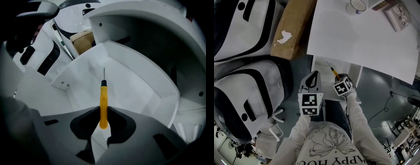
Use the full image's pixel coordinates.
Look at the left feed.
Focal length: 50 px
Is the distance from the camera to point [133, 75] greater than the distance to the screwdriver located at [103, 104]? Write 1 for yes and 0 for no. 1
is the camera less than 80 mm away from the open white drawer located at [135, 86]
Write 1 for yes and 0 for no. 0
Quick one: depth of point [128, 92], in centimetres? The depth is 15.9 cm.
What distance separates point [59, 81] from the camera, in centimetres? That's 14.8 cm.
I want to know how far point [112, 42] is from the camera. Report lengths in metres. Approximately 0.167 m.
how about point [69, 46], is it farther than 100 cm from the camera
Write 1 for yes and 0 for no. 0
